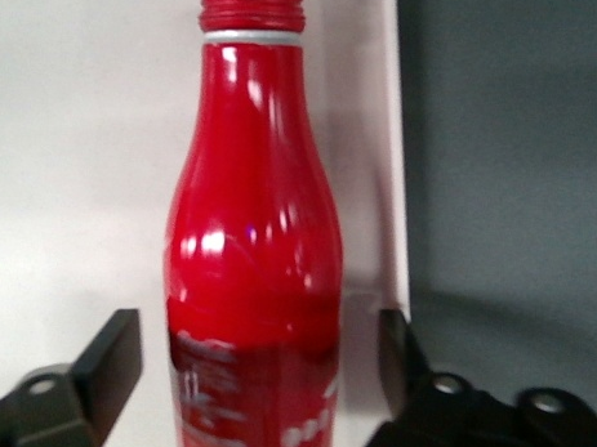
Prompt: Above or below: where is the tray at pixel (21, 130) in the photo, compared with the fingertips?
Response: above

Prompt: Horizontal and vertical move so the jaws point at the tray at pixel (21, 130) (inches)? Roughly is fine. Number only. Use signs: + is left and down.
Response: [4, -2]

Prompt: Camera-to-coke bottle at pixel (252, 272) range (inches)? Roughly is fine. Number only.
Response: 5

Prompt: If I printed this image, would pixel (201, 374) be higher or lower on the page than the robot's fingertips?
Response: lower

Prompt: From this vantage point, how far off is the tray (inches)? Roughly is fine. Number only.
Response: 8

